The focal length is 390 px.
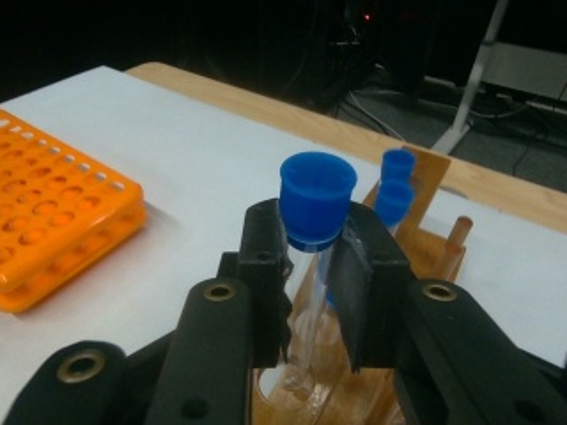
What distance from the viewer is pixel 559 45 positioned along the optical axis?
1.533 m

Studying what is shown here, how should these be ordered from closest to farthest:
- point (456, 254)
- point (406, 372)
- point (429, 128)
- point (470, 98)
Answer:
point (406, 372), point (456, 254), point (470, 98), point (429, 128)

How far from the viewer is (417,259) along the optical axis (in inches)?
11.58

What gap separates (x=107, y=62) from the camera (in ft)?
4.407

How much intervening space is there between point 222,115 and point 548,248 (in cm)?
37.4

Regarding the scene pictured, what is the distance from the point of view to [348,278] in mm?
79

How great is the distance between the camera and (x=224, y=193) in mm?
373

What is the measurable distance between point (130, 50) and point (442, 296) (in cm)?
161.0

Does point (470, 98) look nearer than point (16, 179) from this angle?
No

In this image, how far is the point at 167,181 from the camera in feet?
1.265

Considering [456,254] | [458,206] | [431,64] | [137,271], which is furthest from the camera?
[431,64]

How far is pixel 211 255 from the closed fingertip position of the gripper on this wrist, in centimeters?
21.2

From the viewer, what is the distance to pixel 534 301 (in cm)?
28.7

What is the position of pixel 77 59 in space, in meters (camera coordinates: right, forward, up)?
(-0.678, 1.229, 0.503)

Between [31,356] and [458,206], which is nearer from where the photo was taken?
[31,356]

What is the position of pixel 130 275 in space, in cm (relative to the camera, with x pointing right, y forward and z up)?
(-11.9, 29.5, -4.9)

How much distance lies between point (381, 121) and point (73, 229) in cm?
169.2

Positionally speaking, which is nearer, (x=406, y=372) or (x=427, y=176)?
(x=406, y=372)

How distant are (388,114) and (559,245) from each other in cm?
160.4

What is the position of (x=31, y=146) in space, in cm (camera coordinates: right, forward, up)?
(-23.5, 34.6, 6.2)

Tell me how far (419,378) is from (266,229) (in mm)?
39

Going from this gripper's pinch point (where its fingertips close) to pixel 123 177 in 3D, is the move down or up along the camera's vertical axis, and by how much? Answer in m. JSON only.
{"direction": "up", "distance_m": 0.035}

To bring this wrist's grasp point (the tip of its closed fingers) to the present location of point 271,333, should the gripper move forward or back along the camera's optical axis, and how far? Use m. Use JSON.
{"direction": "back", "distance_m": 0.040}

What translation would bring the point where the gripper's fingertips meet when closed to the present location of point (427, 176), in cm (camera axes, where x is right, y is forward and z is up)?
(9.0, 14.3, 3.0)

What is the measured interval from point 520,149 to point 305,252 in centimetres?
183.5

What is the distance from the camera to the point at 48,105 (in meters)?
0.505

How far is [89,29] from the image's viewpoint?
1238mm
